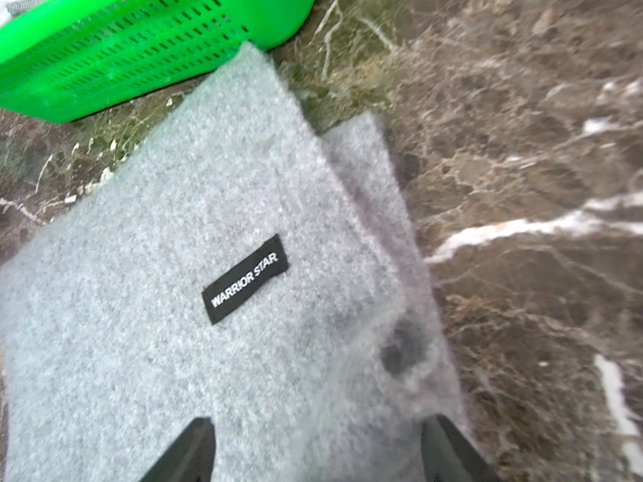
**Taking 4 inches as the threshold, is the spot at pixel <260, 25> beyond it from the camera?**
Yes

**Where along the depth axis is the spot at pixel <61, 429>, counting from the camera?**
7.3 inches

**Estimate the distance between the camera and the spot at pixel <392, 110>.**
7.3 inches

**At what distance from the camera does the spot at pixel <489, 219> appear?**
6.1 inches

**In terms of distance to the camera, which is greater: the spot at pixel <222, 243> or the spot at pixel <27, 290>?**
The spot at pixel <27, 290>

